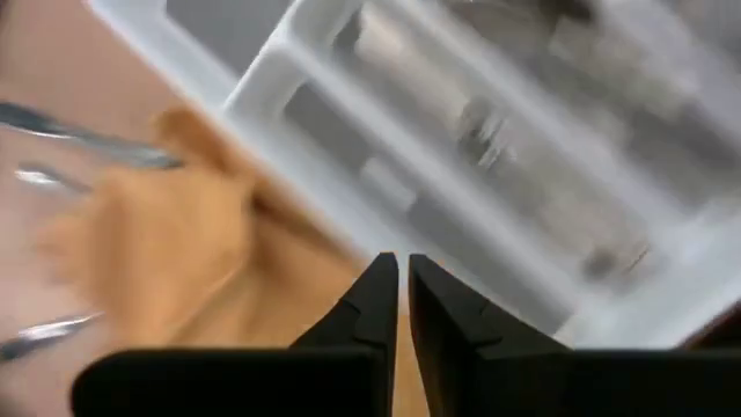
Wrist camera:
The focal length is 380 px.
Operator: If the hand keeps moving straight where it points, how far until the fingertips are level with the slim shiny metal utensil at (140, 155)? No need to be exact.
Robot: 19 cm.
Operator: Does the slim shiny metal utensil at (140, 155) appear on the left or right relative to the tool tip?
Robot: Left.
